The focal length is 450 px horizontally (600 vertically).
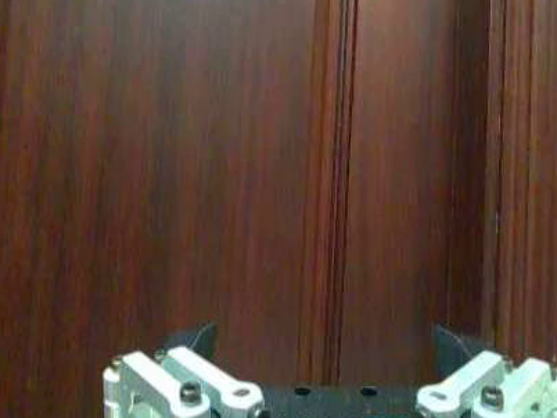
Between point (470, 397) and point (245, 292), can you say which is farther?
point (245, 292)

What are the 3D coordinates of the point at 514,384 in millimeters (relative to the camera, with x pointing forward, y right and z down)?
(144, 77, 43)

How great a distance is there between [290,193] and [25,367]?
33.1 cm

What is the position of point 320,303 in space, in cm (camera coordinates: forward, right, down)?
(50.3, 4.9, 7.9)

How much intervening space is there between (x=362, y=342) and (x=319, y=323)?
0.164 ft

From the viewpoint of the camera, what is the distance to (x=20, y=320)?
0.525 meters

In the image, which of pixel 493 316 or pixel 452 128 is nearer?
pixel 493 316

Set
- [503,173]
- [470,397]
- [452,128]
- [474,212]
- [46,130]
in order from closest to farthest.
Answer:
[470,397]
[503,173]
[474,212]
[452,128]
[46,130]

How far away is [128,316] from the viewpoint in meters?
0.518

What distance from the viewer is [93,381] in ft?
1.700

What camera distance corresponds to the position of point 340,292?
0.502 metres

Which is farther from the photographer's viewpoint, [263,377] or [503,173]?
[263,377]

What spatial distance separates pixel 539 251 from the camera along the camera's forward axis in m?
0.373

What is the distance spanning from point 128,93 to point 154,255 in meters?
0.143

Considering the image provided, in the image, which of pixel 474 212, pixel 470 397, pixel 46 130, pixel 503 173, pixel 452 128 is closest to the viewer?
pixel 470 397

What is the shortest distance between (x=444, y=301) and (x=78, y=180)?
1.388 feet

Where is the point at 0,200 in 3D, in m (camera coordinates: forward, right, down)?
(0.529, -0.315, -0.008)

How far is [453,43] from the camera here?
498 millimetres

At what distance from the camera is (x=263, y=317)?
0.507 metres

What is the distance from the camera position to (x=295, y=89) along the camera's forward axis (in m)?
0.511

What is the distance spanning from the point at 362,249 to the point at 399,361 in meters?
0.101

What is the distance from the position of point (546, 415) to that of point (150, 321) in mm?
436

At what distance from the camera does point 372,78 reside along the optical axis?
19.84 inches
